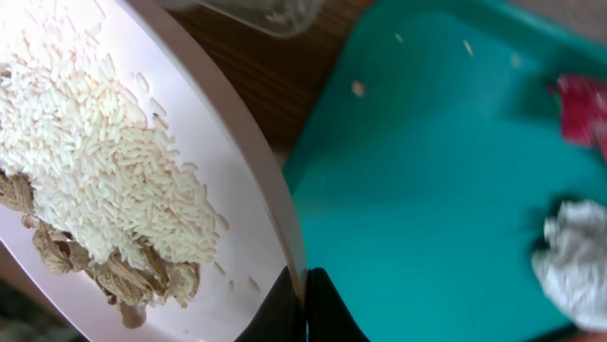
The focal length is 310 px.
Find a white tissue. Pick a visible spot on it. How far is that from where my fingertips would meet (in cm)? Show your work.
Where the fingertips would meet: at (301, 281), depth ≈ 9.5 cm
White tissue: at (570, 266), depth ≈ 17.7 cm
Forward = object depth - fingertip depth = 17.7 - 9.5 = 8.2 cm
Right of the fingertips ≈ 15.5 cm
Down from the fingertips ≈ 2.1 cm
Total distance = sqrt(forward^2 + right^2 + down^2) = sqrt(8.2^2 + 15.5^2 + 2.1^2) = 17.7 cm
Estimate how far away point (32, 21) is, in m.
0.099
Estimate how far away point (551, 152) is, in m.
0.182
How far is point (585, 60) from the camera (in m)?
0.157
